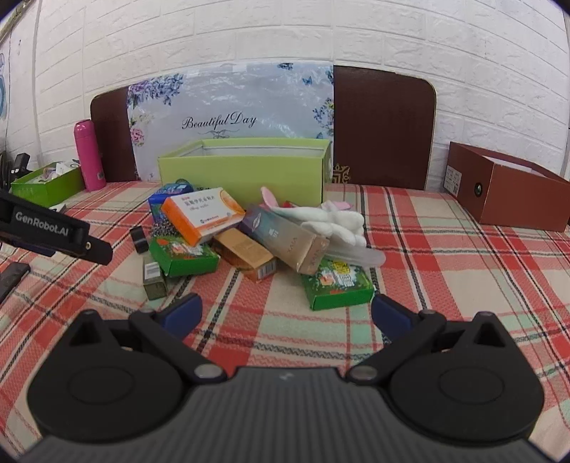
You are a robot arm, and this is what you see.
point (108,81) depth: 51 cm
depth of point (110,105): 52 cm
more distant of point (326,340) / point (309,57): point (309,57)
point (251,364) z-depth: 19 cm
point (496,212) camera range: 35 cm
point (206,39) distance from lens: 45 cm
3D distance between point (309,57) and point (496,212): 46 cm
